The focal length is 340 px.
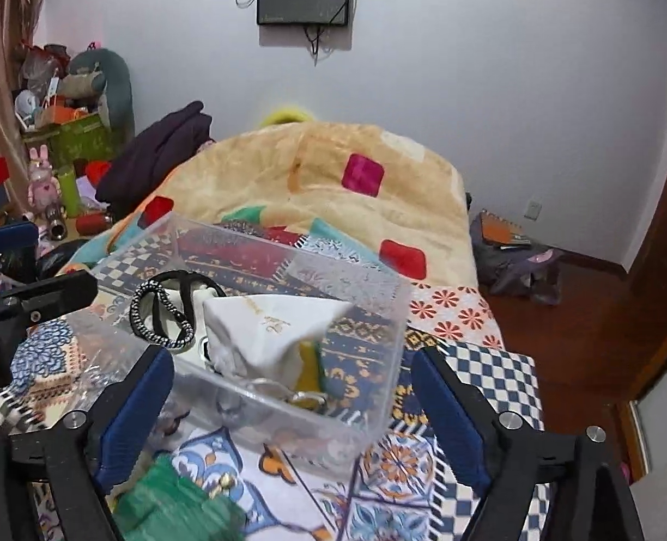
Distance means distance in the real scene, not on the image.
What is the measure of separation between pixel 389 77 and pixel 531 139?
0.74 m

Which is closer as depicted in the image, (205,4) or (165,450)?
(165,450)

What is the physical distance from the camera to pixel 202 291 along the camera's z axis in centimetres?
29.9

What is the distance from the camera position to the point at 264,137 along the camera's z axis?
2.490 feet

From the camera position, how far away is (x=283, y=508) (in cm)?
18.8

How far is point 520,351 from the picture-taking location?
111.0 centimetres

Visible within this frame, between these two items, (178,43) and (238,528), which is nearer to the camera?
(238,528)

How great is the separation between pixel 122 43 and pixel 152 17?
0.24m

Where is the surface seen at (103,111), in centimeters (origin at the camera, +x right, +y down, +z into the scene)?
(-114.8, -82.2, 128.5)

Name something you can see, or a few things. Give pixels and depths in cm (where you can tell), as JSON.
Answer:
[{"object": "clear rectangular plastic box", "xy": [371, 339]}, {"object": "patterned bedspread", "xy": [409, 491], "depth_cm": 21.2}, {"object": "white cloth pouch", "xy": [267, 333], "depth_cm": 20.6}]

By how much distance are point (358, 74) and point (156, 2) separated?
3.597 feet

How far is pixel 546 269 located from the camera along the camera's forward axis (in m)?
1.24

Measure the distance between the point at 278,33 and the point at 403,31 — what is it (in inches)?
21.56

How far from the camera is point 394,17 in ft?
3.66

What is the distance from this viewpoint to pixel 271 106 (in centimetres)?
143.3

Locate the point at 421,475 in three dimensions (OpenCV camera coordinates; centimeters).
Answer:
(7.4, 16.0, 22.3)

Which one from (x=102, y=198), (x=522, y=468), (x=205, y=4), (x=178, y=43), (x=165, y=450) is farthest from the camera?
(x=178, y=43)

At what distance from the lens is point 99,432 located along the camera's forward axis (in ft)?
0.20
